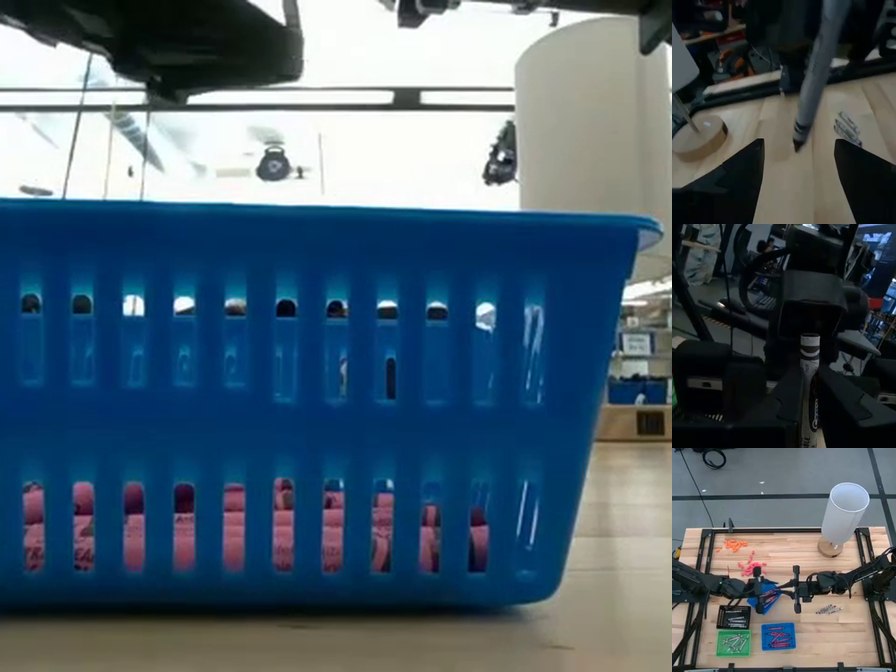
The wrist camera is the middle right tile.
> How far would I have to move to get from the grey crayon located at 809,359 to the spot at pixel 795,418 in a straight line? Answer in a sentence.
The spot at pixel 795,418 lies at a distance from the grey crayon located at 809,359 of about 42 millimetres.
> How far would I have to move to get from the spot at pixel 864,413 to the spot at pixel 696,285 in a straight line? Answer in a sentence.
The spot at pixel 696,285 lies at a distance from the spot at pixel 864,413 of about 4414 millimetres.
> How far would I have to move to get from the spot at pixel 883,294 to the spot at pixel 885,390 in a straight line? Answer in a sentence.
The spot at pixel 885,390 lies at a distance from the spot at pixel 883,294 of about 745 millimetres.
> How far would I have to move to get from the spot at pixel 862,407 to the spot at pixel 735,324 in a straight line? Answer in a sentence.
The spot at pixel 735,324 lies at a distance from the spot at pixel 862,407 of about 884 millimetres.
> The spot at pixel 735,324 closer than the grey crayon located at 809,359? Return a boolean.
false
